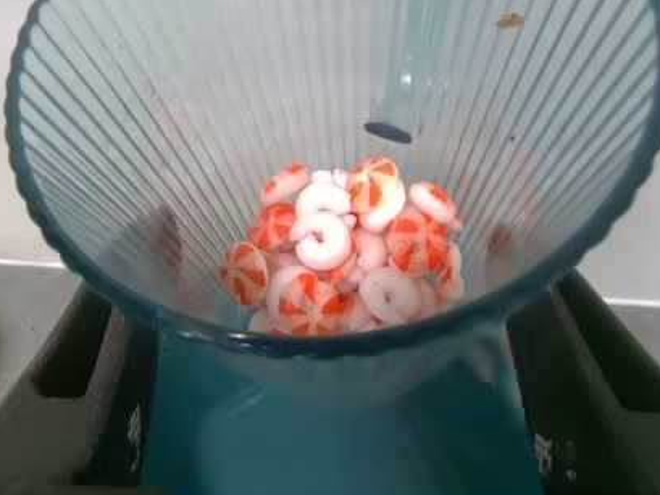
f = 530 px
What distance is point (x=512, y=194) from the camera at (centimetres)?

roughly 12.6 cm

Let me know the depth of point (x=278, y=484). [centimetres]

roughly 33.6 cm

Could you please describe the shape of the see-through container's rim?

The rim is round.

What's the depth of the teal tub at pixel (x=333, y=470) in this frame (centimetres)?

roughly 34.0 cm

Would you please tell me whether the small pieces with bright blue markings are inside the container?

The small pieces are inside the container, but their bright markings are orange-red rather than blue.

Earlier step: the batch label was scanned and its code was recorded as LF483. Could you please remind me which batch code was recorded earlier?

The batch code recorded earlier was LF483.

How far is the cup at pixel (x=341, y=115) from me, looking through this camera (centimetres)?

roughly 16.0 cm

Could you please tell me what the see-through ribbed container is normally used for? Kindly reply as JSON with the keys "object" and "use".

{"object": "see-through ribbed container", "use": "holding drinks or small items"}

